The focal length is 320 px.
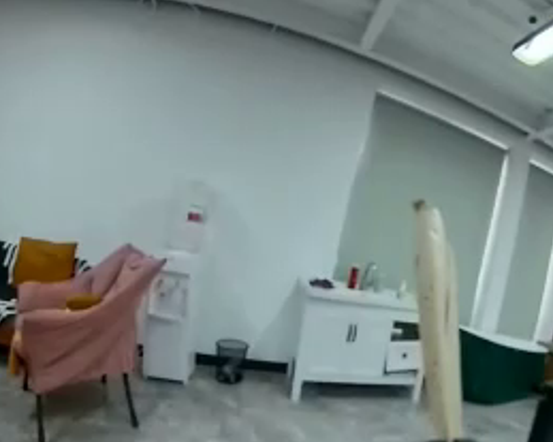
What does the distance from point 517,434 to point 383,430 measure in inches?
38.01

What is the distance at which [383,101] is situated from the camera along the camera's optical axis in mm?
2697

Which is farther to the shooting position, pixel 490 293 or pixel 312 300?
pixel 490 293

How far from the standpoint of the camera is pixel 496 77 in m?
2.261

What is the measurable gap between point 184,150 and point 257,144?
0.519 metres

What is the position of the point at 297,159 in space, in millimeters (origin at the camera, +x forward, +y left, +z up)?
(2574, -147, 468)

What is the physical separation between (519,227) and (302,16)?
2.783 meters

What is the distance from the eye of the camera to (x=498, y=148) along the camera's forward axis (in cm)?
272.6

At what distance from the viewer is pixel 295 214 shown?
8.346 feet

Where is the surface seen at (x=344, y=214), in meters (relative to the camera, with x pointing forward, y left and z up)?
(2.557, -0.517, 0.058)

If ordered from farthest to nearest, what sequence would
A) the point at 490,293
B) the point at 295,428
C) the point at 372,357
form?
1. the point at 490,293
2. the point at 372,357
3. the point at 295,428

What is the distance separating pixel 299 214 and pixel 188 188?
2.609 feet

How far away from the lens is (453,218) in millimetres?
2662

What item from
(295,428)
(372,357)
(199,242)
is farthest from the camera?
(199,242)

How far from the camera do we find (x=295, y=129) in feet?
8.499

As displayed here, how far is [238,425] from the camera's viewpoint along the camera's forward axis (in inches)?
64.98

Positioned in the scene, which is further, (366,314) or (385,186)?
(385,186)

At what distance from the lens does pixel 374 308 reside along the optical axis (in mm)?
2046

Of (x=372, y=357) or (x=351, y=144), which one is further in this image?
(x=351, y=144)

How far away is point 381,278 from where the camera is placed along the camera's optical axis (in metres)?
2.606

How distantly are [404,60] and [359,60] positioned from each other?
1.268 feet

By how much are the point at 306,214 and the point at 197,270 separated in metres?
0.871

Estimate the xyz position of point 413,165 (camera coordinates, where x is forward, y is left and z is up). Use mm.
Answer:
(2678, -1132, 521)
